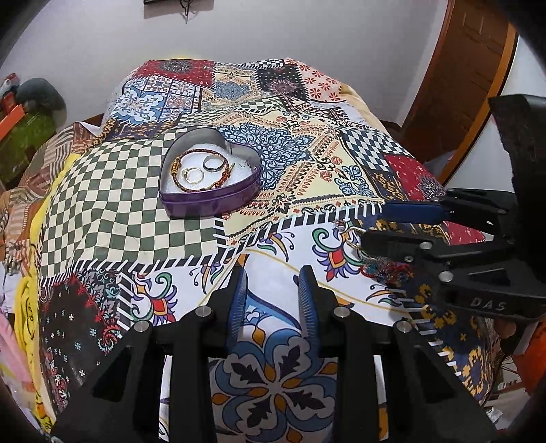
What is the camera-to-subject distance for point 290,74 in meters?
0.574

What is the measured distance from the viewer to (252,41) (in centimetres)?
95.6

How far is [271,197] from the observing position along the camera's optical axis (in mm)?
192

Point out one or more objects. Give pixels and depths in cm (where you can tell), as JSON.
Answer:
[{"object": "braided bracelet", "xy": [218, 184]}, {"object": "patchwork cloth", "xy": [307, 163], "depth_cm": 20.8}, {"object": "wooden door", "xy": [468, 68]}, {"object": "purple heart-shaped tin", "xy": [191, 206], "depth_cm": 17.5}]

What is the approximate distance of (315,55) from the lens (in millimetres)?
1124

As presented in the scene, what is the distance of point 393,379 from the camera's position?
0.047 meters

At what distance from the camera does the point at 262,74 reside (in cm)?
56.9

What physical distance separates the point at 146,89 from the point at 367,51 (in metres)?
1.631

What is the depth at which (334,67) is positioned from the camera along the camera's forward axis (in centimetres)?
123.1

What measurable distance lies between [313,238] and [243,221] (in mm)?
66

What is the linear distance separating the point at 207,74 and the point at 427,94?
6.363ft

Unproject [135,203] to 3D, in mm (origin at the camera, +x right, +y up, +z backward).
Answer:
(-140, 17, -180)

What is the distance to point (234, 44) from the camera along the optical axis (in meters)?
0.943

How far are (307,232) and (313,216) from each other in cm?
1.7

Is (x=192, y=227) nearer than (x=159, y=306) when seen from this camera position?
No

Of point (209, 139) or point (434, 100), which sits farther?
point (434, 100)

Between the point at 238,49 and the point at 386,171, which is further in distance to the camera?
the point at 238,49

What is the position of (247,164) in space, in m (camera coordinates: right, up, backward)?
(-0.025, 0.055, -0.203)
